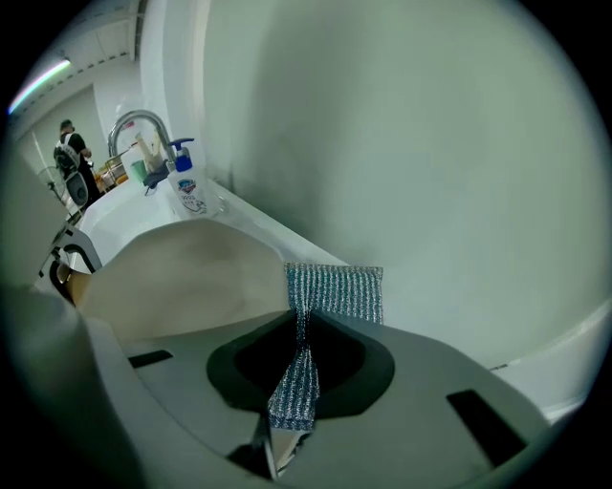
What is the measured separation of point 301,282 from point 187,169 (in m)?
0.274

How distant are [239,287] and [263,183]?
30.4 cm

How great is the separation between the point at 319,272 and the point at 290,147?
283 mm

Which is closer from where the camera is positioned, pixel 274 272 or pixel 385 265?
pixel 274 272

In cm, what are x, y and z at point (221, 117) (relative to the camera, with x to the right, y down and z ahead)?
(-27.3, -40.6, 34.6)

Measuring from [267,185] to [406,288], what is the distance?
0.444 m

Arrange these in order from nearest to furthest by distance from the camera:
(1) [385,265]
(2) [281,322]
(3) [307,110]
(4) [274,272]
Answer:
(2) [281,322], (4) [274,272], (3) [307,110], (1) [385,265]

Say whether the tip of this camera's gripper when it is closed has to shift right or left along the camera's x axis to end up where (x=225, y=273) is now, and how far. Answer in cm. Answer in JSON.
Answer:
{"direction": "left", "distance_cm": 11.5}

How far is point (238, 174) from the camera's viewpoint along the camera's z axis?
0.437 meters

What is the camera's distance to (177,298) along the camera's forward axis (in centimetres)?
17.6

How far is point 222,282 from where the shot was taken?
0.664 ft

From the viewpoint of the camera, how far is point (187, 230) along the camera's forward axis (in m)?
0.176

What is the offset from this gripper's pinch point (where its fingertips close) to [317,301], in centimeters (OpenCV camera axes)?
(1.8, -0.2, 1.2)

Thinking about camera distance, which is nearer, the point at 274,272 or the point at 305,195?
the point at 274,272

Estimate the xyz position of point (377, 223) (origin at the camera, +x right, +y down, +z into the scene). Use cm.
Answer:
(13.8, -3.6, 25.9)

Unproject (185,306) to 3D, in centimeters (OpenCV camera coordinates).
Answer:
(-18.8, 10.1, 17.7)

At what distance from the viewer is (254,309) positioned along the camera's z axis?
0.186 m

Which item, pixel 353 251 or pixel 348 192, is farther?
pixel 353 251

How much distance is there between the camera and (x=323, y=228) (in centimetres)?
34.9

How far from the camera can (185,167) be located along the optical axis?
196 millimetres

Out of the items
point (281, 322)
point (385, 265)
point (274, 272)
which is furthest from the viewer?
point (385, 265)

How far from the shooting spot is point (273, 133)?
0.925 feet

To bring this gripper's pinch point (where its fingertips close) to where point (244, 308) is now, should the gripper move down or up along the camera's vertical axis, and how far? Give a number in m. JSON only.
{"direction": "down", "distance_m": 0.043}

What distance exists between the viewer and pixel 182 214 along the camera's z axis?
0.312m

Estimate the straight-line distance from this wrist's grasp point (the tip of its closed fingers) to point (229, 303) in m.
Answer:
0.142

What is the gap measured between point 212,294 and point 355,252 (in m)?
0.296

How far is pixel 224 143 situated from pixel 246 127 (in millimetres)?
148
